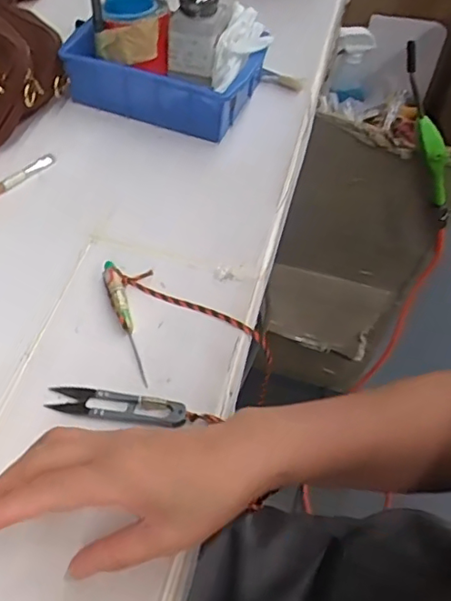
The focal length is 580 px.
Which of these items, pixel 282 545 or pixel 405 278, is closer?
pixel 282 545

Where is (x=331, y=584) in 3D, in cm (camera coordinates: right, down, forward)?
(9.2, 24.9, 52.9)

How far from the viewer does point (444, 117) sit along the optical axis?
3.426 ft

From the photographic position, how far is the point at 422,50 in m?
1.008

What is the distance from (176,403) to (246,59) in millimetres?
383

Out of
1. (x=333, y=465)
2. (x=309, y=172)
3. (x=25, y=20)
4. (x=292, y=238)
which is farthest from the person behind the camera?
(x=292, y=238)

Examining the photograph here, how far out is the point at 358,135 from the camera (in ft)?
2.440

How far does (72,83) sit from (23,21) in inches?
3.44

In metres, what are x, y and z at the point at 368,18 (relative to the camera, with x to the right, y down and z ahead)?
(0.250, -0.496, 1.017)

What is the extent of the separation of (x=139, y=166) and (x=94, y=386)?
27.2cm

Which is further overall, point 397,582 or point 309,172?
point 309,172

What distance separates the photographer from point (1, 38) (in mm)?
533

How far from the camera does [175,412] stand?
41.8cm

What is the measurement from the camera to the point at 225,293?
0.498 metres

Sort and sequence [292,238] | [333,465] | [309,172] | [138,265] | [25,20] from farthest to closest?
[292,238] → [309,172] → [25,20] → [138,265] → [333,465]

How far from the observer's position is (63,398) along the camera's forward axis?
0.428 metres

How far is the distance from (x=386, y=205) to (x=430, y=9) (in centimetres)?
43.1

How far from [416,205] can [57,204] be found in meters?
0.514

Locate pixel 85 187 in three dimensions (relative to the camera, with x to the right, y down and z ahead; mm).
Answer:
(-145, -117, 586)

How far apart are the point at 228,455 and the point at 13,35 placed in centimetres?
46.1

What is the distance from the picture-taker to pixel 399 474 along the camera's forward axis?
0.391m

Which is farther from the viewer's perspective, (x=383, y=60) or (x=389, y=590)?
(x=383, y=60)

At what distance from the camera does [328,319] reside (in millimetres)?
1056
